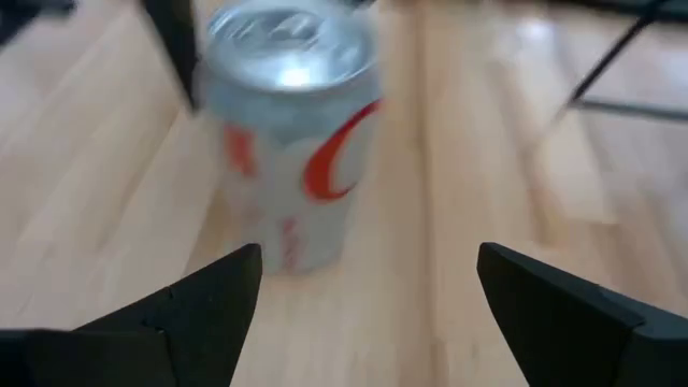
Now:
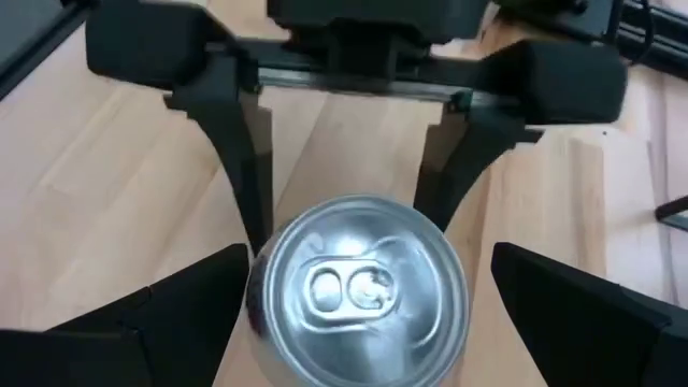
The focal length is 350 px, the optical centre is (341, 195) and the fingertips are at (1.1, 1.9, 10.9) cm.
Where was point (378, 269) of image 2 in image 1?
[308, 13]
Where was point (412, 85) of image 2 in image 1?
out of view
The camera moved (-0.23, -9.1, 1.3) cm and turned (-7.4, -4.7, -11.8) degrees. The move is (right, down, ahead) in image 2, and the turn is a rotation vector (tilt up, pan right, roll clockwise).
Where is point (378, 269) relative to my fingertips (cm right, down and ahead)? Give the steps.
Match in image 1: (308, 13)
Lens distortion: small
Without the rotation = (308, 13) rotated by (7.4, 4.7, 11.8) degrees = (381, -49)
Parallax in y = -49 − 269 = -318 px
Pixels from centre = -49 − 195 = -244 px
Depth = (focal length × move down − pixels from centre × move ahead) ÷ parallax = (350 × (-9.1) − (-244) × 1.3) ÷ (-318) = (-3185 − (-317.2)) ÷ (-318) = -2867.8 ÷ (-318) = 9.0 cm
Right of the camera = (x − centre x) × depth ÷ focal length = (378 − 341) × 9.0 ÷ 350 = 1.0 cm
Down from the camera = (y − centre y) × depth ÷ focal length = (269 − 195) × 9.0 ÷ 350 = 1.9 cm
Offset = (right, down, depth) − fingertips = (1.0, 1.9, 9.0) − (1.1, 1.9, 10.9) = (-0.1, 0.0, -1.9) cm
Between the fingers? yes
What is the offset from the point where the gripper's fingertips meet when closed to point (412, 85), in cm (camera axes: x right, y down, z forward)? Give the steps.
Match in image 1: out of view, so can't triangulate
Depth ≈ 13.9 cm
Right of the camera = (x − centre x) × depth ÷ focal length = (412 − 341) × 13.9 ÷ 350 = 2.8 cm
Down from the camera = (y − centre y) × depth ÷ focal length = (85 − 195) × 13.9 ÷ 350 = -4.4 cm
Offset = (right, down, depth) − fingertips = (2.8, -4.4, 13.9) − (1.1, 1.9, 10.9) = (1.7, -6.3, 3.0) cm
Between the fingers? no
